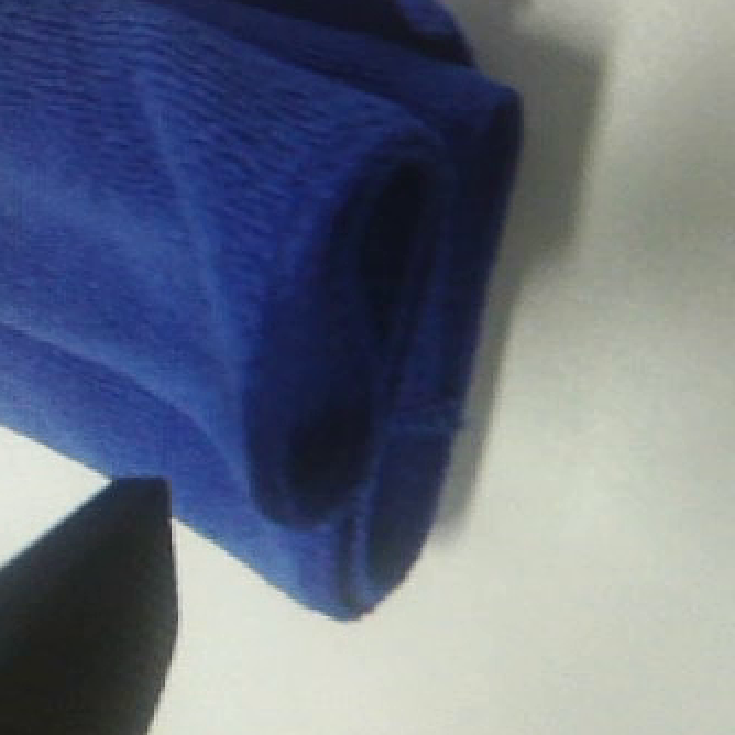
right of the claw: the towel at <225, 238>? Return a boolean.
False

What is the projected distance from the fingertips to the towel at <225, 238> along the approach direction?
Approximately 0.012 metres.

